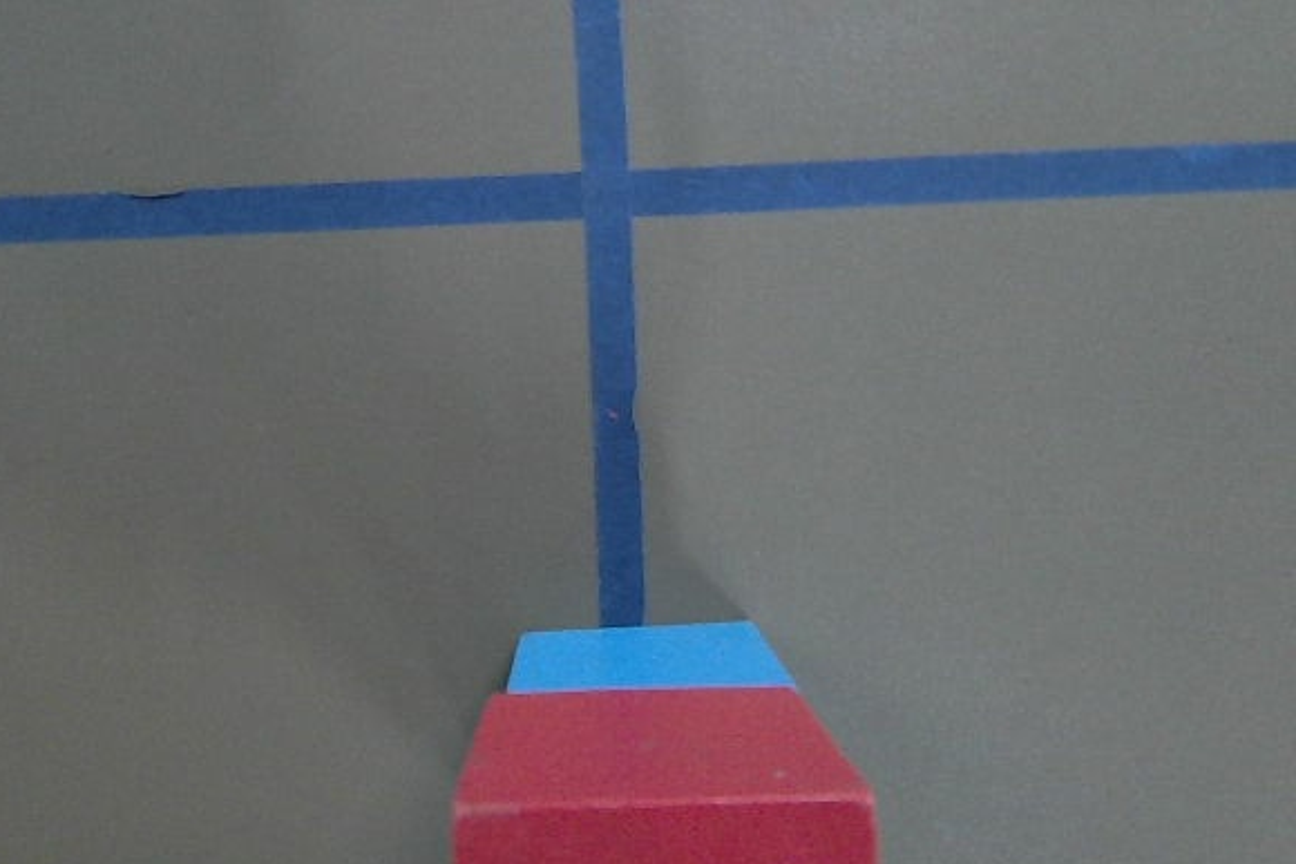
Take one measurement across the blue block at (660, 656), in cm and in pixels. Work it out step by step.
Physical size ≈ 5.0 cm
Edge pixels: (514, 660), (773, 654)
Apparent size = √((773 − 514)² + (660 − 654)²) = 259 px
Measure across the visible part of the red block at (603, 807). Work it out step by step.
Physical size ≈ 5.1 cm
Edge pixels: (456, 807), (872, 807)
Apparent size = 872 − 456 = 416 px
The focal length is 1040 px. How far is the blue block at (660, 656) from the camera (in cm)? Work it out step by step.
Depth = focal length × physical size ÷ apparent size = 1040 × 5.0 ÷ 259 = 20.1 cm
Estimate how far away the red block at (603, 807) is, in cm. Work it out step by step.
Depth = focal length × physical size ÷ apparent size = 1040 × 5.1 ÷ 416 = 12.8 cm
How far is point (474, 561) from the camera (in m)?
0.22
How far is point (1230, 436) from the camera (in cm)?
22.3
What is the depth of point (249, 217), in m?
0.22
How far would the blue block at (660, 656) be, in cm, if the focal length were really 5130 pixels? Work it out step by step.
Depth = focal length × physical size ÷ apparent size = 5130 × 5.0 ÷ 259 = 99.0 cm
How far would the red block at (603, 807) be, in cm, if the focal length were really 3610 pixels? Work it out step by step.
Depth = focal length × physical size ÷ apparent size = 3610 × 5.1 ÷ 416 = 44.3 cm
